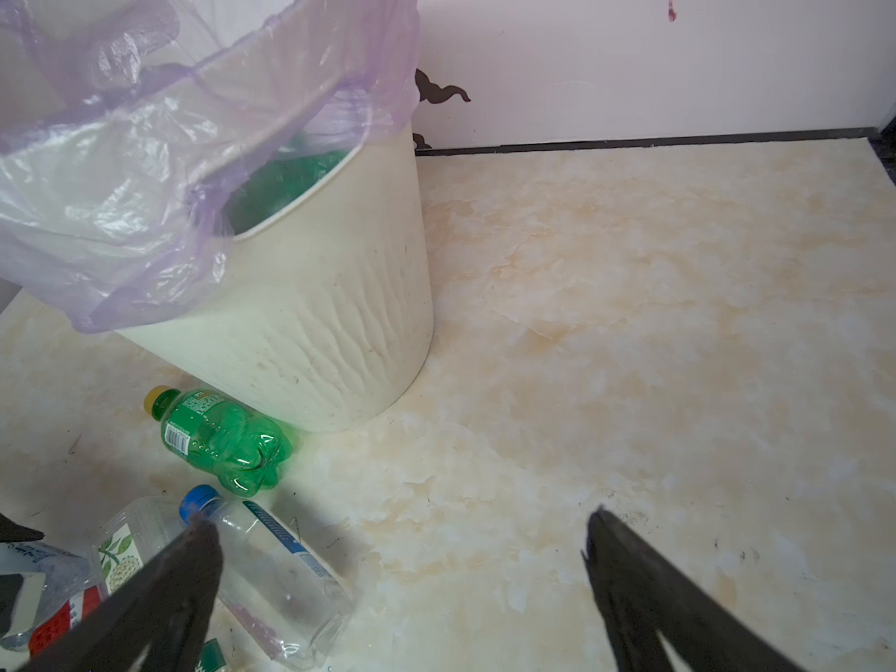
Along the gripper's pointing direction, the green bottle seen at column 232, row 442 lies ahead of the fingertips by 7.1 inches.
Aligning the TCP with the green bottle seen at column 232, row 442 requires a shift to the left.
